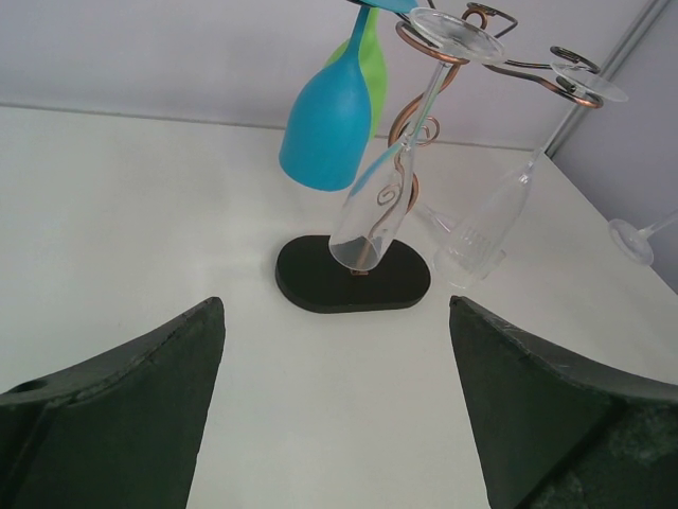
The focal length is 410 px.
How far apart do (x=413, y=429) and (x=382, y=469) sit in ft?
0.188

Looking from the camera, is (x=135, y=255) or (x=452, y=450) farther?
(x=135, y=255)

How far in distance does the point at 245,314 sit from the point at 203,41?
457mm

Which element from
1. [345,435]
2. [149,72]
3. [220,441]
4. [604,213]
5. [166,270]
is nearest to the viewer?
[220,441]

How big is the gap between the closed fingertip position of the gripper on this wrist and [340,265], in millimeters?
406

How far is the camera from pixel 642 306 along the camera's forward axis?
2.305 feet

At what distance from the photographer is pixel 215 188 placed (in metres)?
0.617

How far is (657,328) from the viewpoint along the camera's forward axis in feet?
2.214

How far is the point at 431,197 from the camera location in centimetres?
75.5

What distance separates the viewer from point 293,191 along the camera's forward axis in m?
0.661

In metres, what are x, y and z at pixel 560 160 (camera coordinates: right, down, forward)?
(0.554, -0.240, 1.037)

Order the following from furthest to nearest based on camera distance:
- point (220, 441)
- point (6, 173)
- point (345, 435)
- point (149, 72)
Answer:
point (149, 72) → point (6, 173) → point (345, 435) → point (220, 441)

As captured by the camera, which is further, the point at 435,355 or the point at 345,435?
the point at 435,355

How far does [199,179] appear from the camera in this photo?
621mm

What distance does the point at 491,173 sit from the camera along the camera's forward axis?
0.880 m

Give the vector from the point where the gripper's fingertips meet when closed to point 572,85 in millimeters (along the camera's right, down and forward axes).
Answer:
(160, -135, 130)

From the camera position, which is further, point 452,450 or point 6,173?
point 6,173

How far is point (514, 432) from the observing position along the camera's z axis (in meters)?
0.094

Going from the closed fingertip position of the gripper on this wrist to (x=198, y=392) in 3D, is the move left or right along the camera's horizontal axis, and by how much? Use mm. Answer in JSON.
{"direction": "left", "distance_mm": 40}

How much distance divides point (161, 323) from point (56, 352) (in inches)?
3.85

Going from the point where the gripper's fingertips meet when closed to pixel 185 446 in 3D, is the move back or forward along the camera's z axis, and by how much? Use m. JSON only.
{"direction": "back", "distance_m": 0.038}

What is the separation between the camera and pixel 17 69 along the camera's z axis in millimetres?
613

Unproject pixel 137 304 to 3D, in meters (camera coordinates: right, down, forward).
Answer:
(-0.227, 0.055, 0.455)

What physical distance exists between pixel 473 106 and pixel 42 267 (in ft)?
2.737

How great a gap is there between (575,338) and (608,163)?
1.727ft

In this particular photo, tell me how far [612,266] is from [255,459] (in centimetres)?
71.8

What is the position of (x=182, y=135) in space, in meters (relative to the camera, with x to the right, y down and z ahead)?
(-0.266, -0.200, 0.684)
